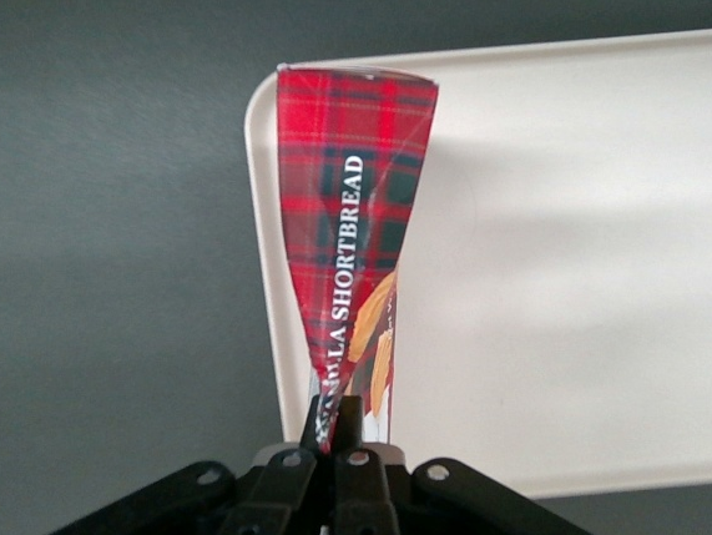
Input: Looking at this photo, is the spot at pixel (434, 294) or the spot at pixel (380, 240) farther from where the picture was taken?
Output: The spot at pixel (434, 294).
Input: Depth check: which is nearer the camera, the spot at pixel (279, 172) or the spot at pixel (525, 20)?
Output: The spot at pixel (279, 172).
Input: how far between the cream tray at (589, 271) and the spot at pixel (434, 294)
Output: Approx. 93 mm.
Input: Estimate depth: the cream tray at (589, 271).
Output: Approx. 284 mm.
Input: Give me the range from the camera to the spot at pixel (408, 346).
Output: Approx. 295 mm.
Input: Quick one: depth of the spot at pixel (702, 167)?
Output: Approx. 272 mm.
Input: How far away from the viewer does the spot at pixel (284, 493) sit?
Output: Approx. 102 mm.
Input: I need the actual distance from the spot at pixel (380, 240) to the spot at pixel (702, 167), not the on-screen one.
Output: Approx. 252 mm.
